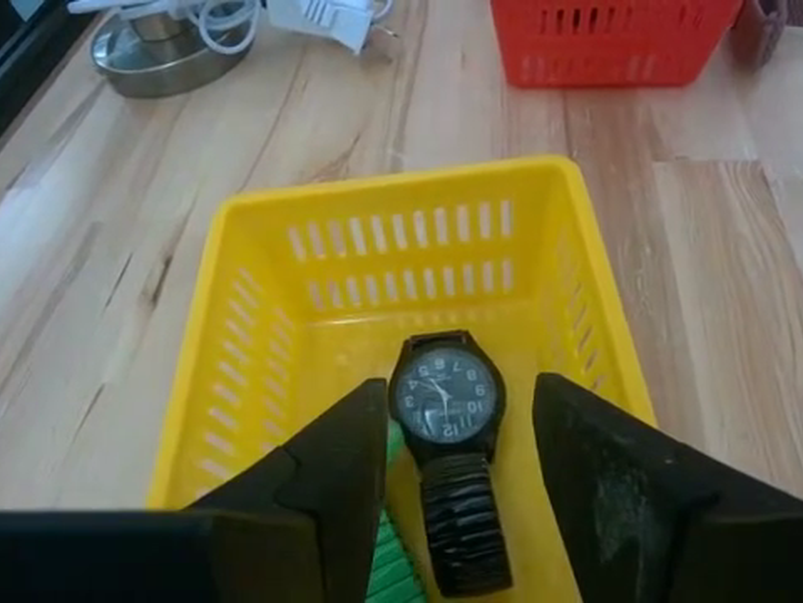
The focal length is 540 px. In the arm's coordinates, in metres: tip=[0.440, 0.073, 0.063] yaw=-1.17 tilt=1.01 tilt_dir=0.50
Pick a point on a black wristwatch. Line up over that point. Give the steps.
Black wristwatch: pixel (447, 439)
Going straight down, the gripper lands at: (482, 482)
Offset right in the picture ≈ -0.010 m
Offset up in the picture ≈ 0.015 m
Picture right, in the arm's axes = (cos(yaw), sin(yaw)) = (cos(-1.17), sin(-1.17)) = (0.390, -0.921)
Picture up, in the arm's axes = (-sin(yaw), cos(yaw)) = (0.921, 0.390)
Move = offset right * picture right + offset up * picture up = -0.010 * (0.390, -0.921) + 0.015 * (0.921, 0.390) = (0.010, 0.015) m
Goal = tip + move = (0.440, 0.073) + (0.010, 0.015) = (0.450, 0.088) m
Distance to move = sqrt(0.010^2 + 0.015^2) = 0.018 m
Lined up before the move (within 0.02 m)? 0.018 < 0.02, so yes
